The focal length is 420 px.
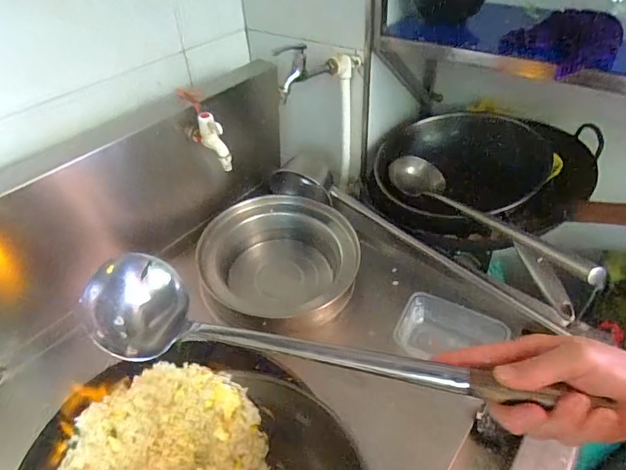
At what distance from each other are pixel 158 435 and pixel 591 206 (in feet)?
2.251

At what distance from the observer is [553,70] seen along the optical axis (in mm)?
661

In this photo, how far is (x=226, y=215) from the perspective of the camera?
0.874m

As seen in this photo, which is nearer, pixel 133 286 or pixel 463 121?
pixel 133 286

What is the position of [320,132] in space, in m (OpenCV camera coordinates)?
(0.016, -0.207, 0.847)

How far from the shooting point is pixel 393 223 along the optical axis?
2.715 feet

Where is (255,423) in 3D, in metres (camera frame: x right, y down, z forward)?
(-0.071, 0.234, 0.521)

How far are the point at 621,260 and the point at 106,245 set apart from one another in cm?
106.5

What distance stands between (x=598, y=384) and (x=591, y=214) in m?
0.434

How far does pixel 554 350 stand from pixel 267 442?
13.96 inches

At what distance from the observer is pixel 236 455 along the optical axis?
498mm

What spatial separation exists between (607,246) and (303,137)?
65.3 cm

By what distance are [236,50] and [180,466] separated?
826mm

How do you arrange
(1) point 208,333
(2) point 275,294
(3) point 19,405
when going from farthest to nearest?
1. (2) point 275,294
2. (3) point 19,405
3. (1) point 208,333

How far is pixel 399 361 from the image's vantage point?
0.350 meters

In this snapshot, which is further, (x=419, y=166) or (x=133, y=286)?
(x=419, y=166)

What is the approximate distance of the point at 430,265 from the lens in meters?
0.794

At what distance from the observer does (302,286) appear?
841 millimetres

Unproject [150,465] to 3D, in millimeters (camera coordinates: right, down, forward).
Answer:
(-186, 263, 480)

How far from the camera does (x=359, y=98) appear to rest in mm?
880

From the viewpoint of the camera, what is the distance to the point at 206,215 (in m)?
0.940

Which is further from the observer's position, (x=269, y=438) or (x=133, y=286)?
(x=269, y=438)

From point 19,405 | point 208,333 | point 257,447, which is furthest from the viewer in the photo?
point 19,405
